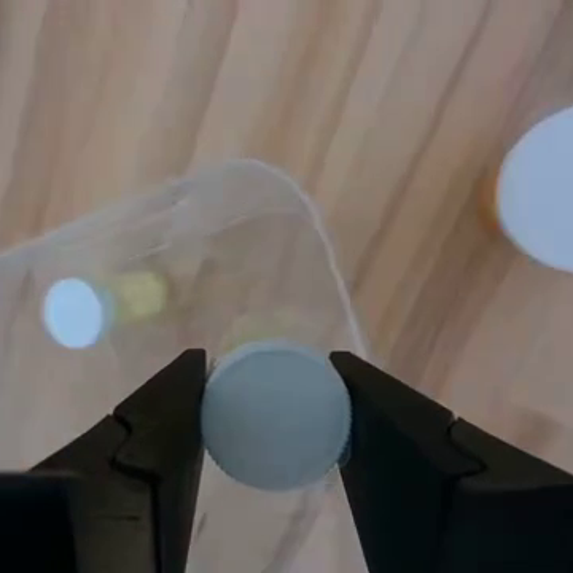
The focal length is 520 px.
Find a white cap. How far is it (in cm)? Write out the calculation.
Pixel: (274, 416)
Opposite edges: (276, 341), (276, 491)
Size in pixels = 491 - 341 = 150 px
True size ≈ 2.7 cm
Depth = focal length * true size / size in pixels = 520 * 2.7 / 150 = 9.4 cm
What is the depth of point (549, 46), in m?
0.184
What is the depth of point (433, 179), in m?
0.202
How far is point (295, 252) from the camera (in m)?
0.221
